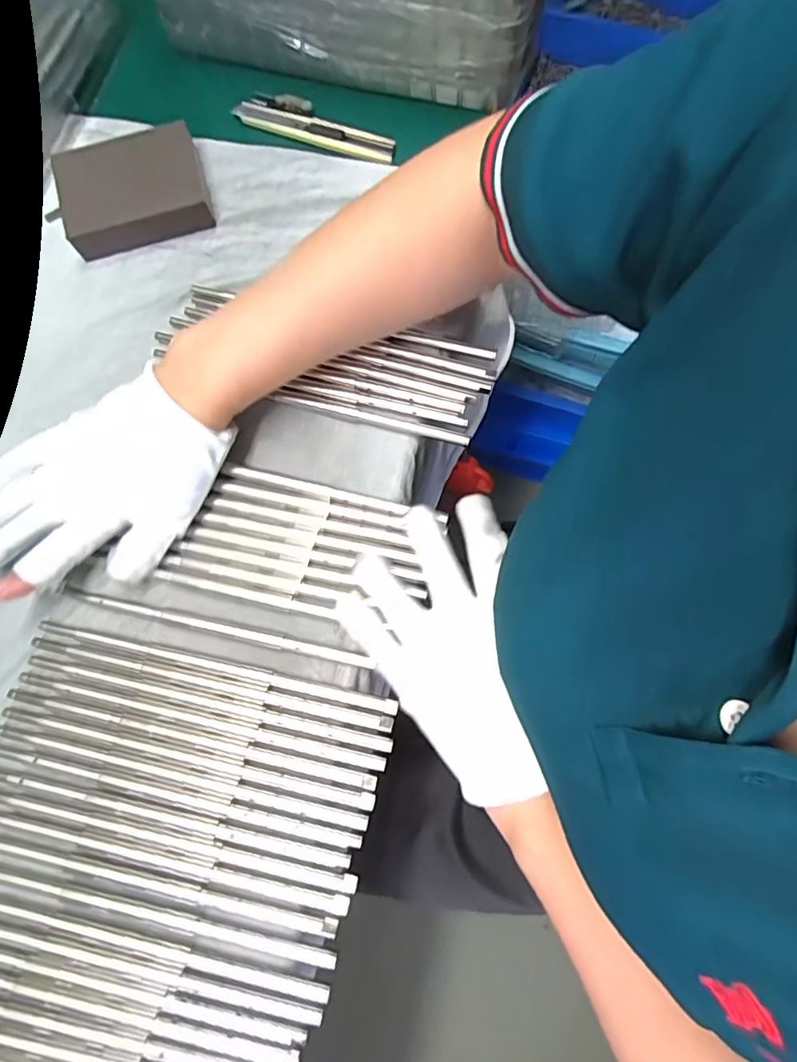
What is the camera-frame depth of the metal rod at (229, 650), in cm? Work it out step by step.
Opposite edges: (55, 616), (391, 693)
True size parallel to the image plane: about 19.7 cm
Size in pixels = sqrt((391 - 55)^2 + (693 - 616)^2) = 345 px
Focal length: about 540 px
Distance from the camera = focal length * true size / size in pixels = 540 * 19.7 / 345 = 30.8 cm
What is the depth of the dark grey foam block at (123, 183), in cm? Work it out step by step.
Opposite edges: (58, 211), (204, 171)
True size parallel to the image plane: about 10.7 cm
Size in pixels = sqrt((204 - 58)^2 + (211 - 171)^2) = 151 px
Distance from the camera = focal length * true size / size in pixels = 540 * 10.7 / 151 = 38.3 cm
